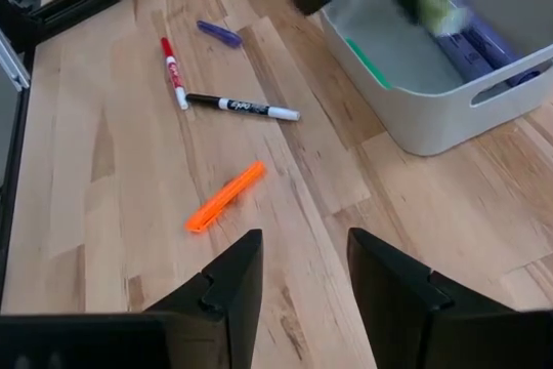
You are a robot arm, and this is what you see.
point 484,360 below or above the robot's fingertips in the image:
Below.
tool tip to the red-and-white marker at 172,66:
14.2 inches.
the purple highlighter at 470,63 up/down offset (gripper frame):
Up by 2.1 inches.
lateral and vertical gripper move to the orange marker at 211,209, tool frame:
Left by 2.7 inches, down by 2.6 inches.
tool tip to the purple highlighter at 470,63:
9.9 inches.
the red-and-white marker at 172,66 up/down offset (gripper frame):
Up by 2.0 inches.
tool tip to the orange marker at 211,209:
7.6 inches.
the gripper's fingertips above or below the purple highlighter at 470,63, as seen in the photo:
Below.
